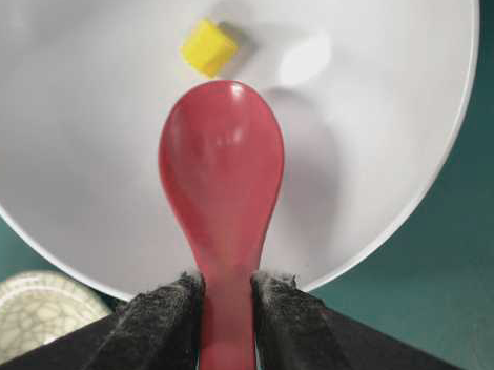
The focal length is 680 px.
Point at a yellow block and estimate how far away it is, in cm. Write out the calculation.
Location: (207, 48)
Edge pixels: (193, 67), (222, 31)
Size in pixels = sqrt((222 - 193)^2 + (67 - 31)^2) = 46 px
Actual size ≈ 1.4 cm
Distance from the camera = focal length * actual size / size in pixels = 680 * 1.4 / 46 = 20.7 cm
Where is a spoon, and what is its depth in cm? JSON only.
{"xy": [222, 145], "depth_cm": 17.8}
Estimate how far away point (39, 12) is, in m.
0.212
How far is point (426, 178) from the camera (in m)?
0.175
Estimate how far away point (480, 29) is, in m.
0.221
